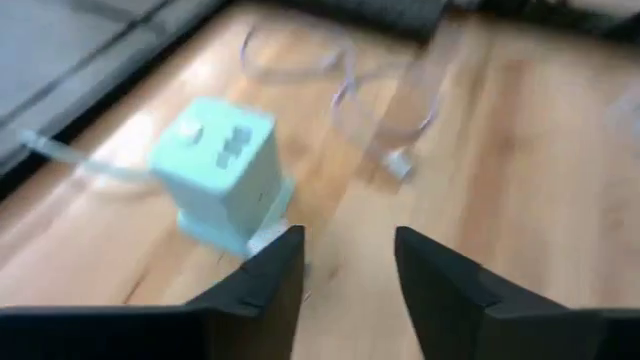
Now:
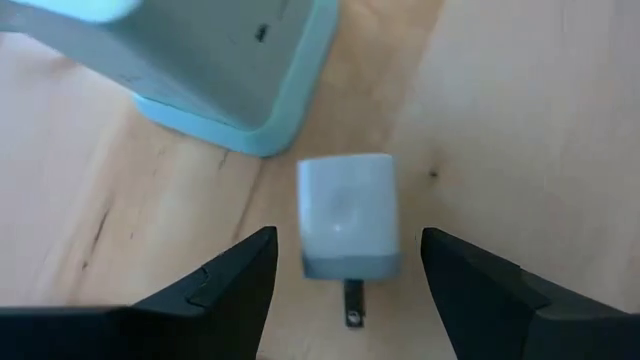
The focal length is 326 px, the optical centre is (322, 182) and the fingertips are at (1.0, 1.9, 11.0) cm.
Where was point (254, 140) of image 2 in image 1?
[244, 246]
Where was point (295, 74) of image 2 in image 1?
[270, 216]
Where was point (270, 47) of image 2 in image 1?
[262, 203]
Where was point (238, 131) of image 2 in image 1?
[237, 240]
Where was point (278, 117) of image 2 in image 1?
[258, 236]
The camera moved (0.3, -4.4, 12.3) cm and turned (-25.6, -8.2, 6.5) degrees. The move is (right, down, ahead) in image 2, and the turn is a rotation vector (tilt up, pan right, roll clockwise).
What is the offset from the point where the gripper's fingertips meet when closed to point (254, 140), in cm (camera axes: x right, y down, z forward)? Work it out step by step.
Same point in image 1: (244, 246)
Lens distortion: small
With the camera's turn undone = (244, 246) rotated by (25.6, 8.2, -6.5) degrees = (291, 104)
Parallax in x = 291 − 254 = 37 px
Pixels from centre = 291 − 322 = -31 px
Depth = (focal length × move right − pixels from centre × move ahead) / parallax = (326 × 0.3 − (-31) × 12.3) / 37 = (97.8 − (-381.3)) / 37 = 479.1 / 37 = 12.9 cm
Right of the camera = (x − centre x) × depth / focal length = (254 − 322) × 12.9 / 326 = -2.7 cm
Down from the camera = (y − centre y) × depth / focal length = (140 − 182) × 12.9 / 326 = -1.7 cm
Offset = (right, down, depth) − fingertips = (-2.7, -1.7, 12.9) − (1.0, 1.9, 11.0) = (-3.7, -3.6, 1.9) cm
Between the fingers? no
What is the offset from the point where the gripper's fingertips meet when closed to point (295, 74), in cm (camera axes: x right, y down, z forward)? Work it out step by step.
Same point in image 1: (270, 216)
Lens distortion: small
With the camera's turn undone = (270, 216) rotated by (25.6, 8.2, -6.5) degrees = (312, 70)
Parallax in x = 312 − 295 = 17 px
Pixels from centre = 312 − 322 = -10 px
Depth = (focal length × move right − pixels from centre × move ahead) / parallax = (326 × 0.3 − (-10) × 12.3) / 17 = (97.8 − (-123)) / 17 = 220.8 / 17 = 13.0 cm
Right of the camera = (x − centre x) × depth / focal length = (295 − 322) × 13.0 / 326 = -1.1 cm
Down from the camera = (y − centre y) × depth / focal length = (74 − 182) × 13.0 / 326 = -4.3 cm
Offset = (right, down, depth) − fingertips = (-1.1, -4.3, 13.0) − (1.0, 1.9, 11.0) = (-2.1, -6.2, 2.0) cm
Between the fingers? no
